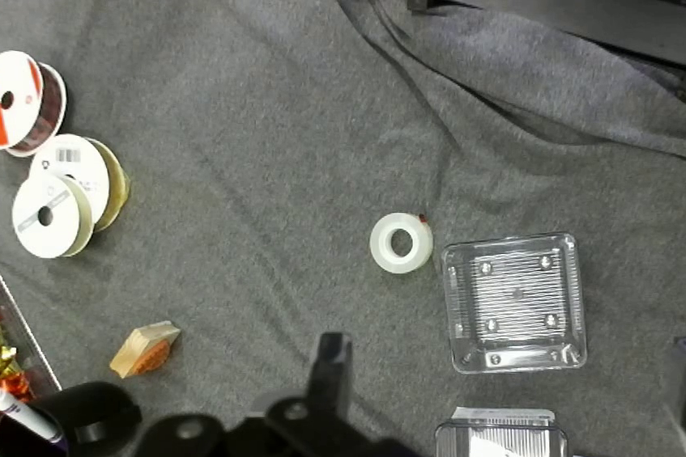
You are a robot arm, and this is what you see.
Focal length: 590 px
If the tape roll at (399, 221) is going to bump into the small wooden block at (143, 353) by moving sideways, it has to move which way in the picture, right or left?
left
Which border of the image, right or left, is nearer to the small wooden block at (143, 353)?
left
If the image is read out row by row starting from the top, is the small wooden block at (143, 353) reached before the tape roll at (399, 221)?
no
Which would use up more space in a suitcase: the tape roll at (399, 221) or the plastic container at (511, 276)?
the plastic container
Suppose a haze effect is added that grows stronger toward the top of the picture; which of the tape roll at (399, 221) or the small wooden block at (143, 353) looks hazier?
the tape roll
